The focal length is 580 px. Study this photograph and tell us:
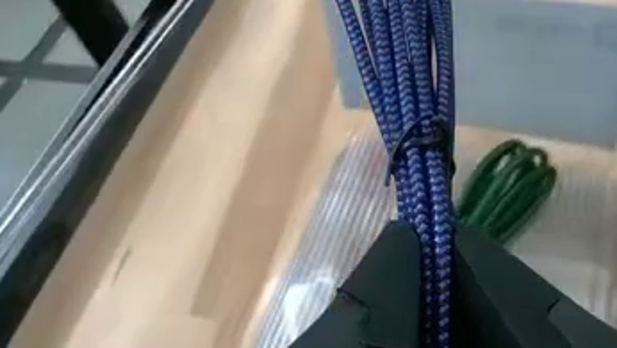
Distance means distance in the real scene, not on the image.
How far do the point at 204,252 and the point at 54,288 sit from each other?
58 millimetres

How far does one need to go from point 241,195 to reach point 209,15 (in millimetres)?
115

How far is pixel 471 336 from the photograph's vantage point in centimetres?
7.8

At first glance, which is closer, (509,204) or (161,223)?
(509,204)

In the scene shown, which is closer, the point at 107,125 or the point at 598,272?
the point at 598,272

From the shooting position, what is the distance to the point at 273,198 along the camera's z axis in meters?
0.225

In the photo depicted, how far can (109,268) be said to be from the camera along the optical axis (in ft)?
0.747

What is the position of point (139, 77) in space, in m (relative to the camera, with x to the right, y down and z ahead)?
(-0.074, -0.043, 0.271)

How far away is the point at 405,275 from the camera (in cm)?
8.2

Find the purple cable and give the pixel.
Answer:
[409,40]

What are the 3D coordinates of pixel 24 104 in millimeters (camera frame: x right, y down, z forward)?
(-734, -184, 1621)

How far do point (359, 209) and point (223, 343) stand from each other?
0.064 metres

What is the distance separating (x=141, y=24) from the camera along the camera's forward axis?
0.277 m

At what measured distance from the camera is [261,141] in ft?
0.795

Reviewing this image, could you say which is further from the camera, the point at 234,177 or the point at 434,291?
the point at 234,177

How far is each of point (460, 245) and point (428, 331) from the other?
15mm

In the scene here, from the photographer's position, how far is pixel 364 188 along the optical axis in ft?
0.708

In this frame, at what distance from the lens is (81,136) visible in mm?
249
